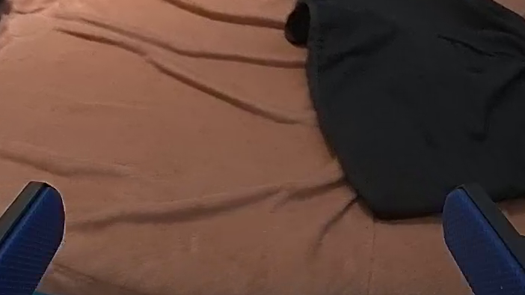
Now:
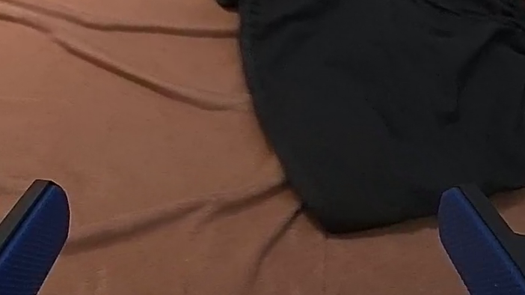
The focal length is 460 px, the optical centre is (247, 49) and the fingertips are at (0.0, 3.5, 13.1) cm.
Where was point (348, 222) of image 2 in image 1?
[393, 211]
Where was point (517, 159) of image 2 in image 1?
out of view
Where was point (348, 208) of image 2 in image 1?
[393, 200]
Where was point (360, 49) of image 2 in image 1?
[407, 80]
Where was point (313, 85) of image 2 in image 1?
[367, 107]
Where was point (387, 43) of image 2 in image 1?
[429, 76]
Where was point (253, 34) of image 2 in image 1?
[318, 65]
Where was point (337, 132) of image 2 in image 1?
[386, 143]
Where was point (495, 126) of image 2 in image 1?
[516, 145]
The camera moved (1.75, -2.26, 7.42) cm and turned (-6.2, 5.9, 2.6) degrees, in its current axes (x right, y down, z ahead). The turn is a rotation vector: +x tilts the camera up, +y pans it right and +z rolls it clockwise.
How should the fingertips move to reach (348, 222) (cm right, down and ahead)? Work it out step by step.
Same point in image 1: (393, 211)
Lens distortion: noticeable, but triangulation still works here
With the camera's turn undone = (393, 211) rotated by (6.2, -5.9, -2.6) degrees = (344, 148)
Parallax in y = 148 - 222 = -74 px
Pixels from centre = 148 - 49 = 99 px
Depth = (focal length * move down - pixels from centre * move ahead) / parallax = (460 * (-2.26) - 99 * 7.42) / (-74) = (-1039.6 - 734.58) / (-74) = -1774.18 / (-74) = 24.0 cm
Right of the camera ~ 5.7 cm
Down from the camera ~ 9.7 cm
Offset = (right, down, depth) - fingertips = (5.7, 9.7, 24.0) - (0.0, 3.5, 13.1) = (5.7, 6.2, 10.9) cm
Would closing now pinch that exact spot? no
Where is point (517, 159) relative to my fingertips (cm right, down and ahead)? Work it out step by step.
Same point in image 1: out of view, so can't triangulate
Estimated depth ~ 28.3 cm
Right of the camera ~ 19.5 cm
Down from the camera ~ 7.9 cm
Offset = (right, down, depth) - fingertips = (19.5, 7.9, 28.3) - (0.0, 3.5, 13.1) = (19.5, 4.4, 15.2) cm
Would closing now pinch that exact spot? no
